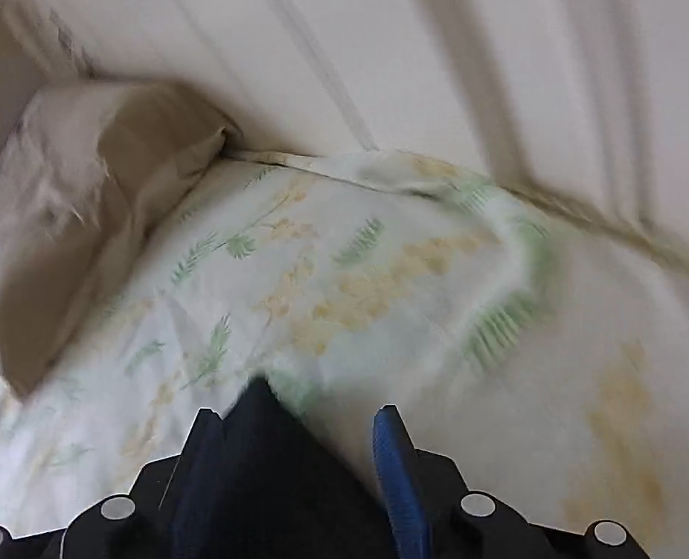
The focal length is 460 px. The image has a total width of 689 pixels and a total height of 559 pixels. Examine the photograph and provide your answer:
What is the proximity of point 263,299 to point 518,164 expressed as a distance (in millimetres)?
162

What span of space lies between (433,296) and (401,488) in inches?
4.91

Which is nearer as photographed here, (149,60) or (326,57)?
(326,57)

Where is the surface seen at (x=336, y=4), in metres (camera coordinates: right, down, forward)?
(-0.001, -0.146, 0.213)

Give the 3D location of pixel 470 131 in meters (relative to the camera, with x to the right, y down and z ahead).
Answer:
(0.065, -0.076, 0.221)

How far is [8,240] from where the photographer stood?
1.433 ft

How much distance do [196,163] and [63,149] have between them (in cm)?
18.9

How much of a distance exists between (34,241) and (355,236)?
0.366m

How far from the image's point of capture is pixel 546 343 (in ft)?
0.533

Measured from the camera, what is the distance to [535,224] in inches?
7.78

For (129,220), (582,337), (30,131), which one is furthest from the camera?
(30,131)

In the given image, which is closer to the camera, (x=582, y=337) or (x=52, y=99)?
(x=582, y=337)

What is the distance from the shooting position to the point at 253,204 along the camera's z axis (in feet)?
1.161

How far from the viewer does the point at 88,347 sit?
367mm

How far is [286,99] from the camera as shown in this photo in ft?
1.086

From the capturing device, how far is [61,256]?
398 mm

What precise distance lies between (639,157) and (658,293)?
5.8 centimetres

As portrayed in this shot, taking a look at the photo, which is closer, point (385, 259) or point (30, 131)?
point (385, 259)

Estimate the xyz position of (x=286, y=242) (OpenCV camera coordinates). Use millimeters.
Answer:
(-37, -24, 293)

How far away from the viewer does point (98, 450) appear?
0.261m

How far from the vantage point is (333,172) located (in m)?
0.324

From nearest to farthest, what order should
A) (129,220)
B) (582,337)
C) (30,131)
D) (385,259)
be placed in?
(582,337) → (385,259) → (129,220) → (30,131)

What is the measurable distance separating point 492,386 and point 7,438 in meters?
0.455
